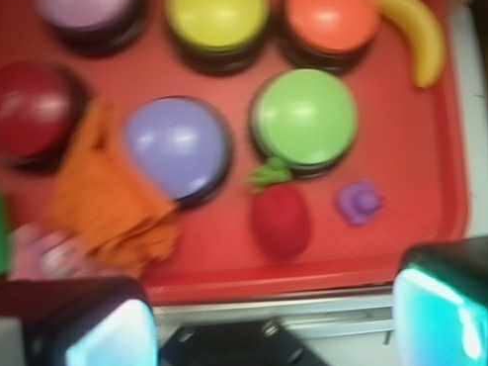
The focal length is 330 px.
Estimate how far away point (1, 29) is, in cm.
25.0
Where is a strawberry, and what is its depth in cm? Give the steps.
Pixel: (281, 219)
Edge pixels: (262, 166), (292, 256)
Apparent size = √((292 - 262)² + (256 - 166)²) = 95 px
Real size ≈ 6.8 cm
Depth = focal length · real size / apparent size = 330 · 6.8 / 95 = 23.6 cm
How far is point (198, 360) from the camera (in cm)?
22.1
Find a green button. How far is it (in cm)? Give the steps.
Pixel: (305, 114)
Edge pixels: (253, 118), (357, 118)
Apparent size = 357 - 253 = 104 px
Real size ≈ 7.7 cm
Depth = focal length · real size / apparent size = 330 · 7.7 / 104 = 24.4 cm
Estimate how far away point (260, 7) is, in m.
0.24
